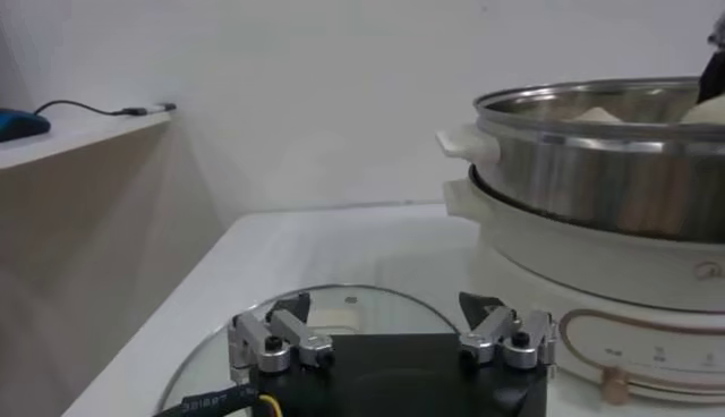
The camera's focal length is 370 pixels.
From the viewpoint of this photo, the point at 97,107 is 26.6in away.
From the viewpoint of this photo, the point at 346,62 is 24.7in away.
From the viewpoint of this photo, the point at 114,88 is 26.0in away.
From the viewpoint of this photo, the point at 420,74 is 24.7in away.
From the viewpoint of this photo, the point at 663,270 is 9.7in away.
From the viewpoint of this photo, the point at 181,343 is 15.9in away.
